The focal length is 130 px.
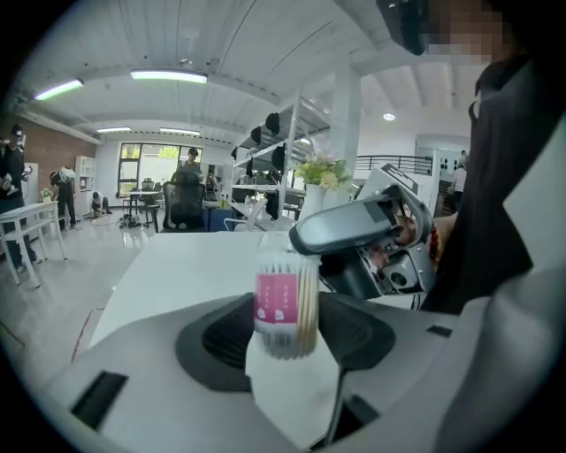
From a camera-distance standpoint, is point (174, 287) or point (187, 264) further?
point (187, 264)

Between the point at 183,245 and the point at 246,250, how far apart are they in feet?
0.65

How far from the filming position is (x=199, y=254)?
0.33m

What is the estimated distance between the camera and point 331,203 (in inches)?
51.60

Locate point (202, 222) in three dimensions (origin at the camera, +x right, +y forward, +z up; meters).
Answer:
(-1.015, 1.500, 0.063)

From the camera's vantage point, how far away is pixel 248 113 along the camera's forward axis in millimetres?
2581

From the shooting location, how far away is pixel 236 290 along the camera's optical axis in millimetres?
245

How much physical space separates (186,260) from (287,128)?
1.77 meters

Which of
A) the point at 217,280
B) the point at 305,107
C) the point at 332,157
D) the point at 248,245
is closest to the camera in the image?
the point at 217,280

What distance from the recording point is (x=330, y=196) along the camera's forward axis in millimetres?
1303

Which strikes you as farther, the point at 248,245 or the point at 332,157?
the point at 248,245

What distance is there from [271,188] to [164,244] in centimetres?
105.9

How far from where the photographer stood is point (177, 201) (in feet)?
4.22

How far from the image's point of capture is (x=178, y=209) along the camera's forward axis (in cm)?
129.9

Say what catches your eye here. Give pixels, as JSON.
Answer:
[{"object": "cotton swab container", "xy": [286, 299]}]

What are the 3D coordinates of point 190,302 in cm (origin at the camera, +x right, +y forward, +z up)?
(-16.3, 18.7, -13.0)

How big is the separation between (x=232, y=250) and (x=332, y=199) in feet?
3.85

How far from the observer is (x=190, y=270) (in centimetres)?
26.2
